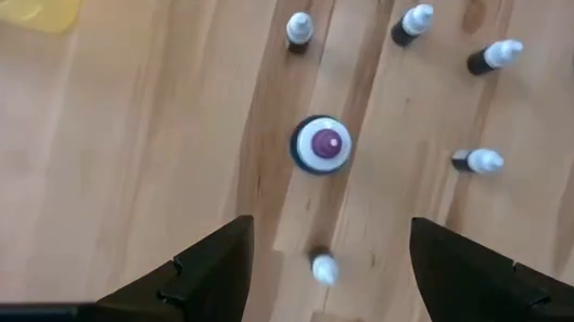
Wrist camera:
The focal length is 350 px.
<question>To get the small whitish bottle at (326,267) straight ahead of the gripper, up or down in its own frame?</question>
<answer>You'd move down.</answer>
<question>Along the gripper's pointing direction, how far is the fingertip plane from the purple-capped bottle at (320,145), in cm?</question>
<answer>Approximately 7.0 centimeters.</answer>
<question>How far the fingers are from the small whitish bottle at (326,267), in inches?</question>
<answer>About 5.4 inches straight-line.</answer>
